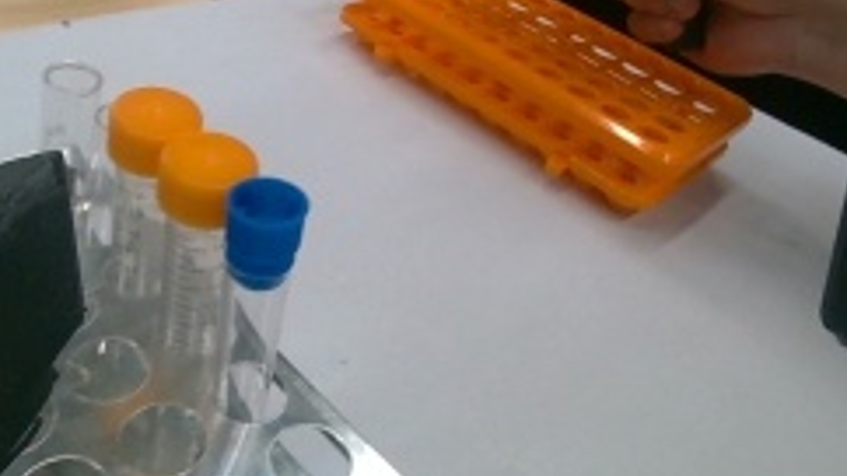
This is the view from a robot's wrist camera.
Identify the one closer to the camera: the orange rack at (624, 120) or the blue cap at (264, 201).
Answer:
The nearer one is the blue cap.
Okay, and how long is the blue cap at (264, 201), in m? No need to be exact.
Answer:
0.02 metres or so.
